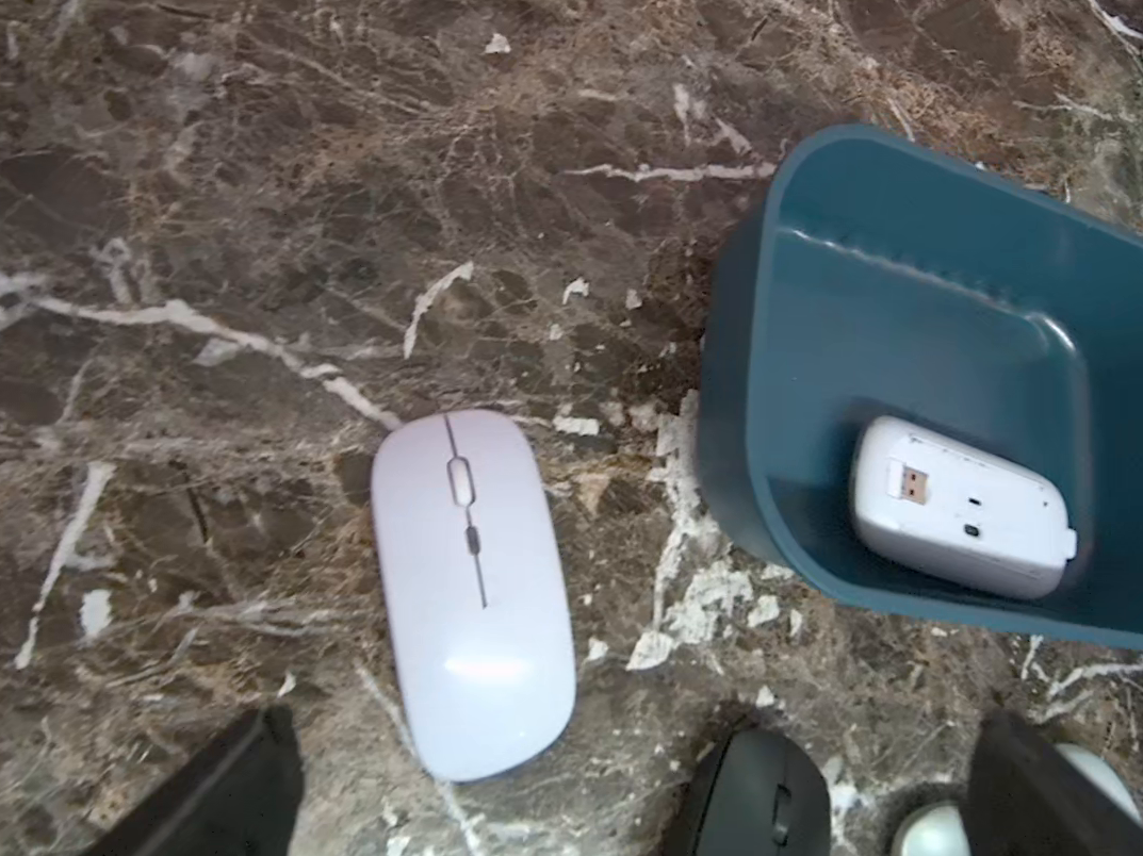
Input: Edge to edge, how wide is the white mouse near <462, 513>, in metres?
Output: 0.056
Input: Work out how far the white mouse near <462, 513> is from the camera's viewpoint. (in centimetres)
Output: 23.3
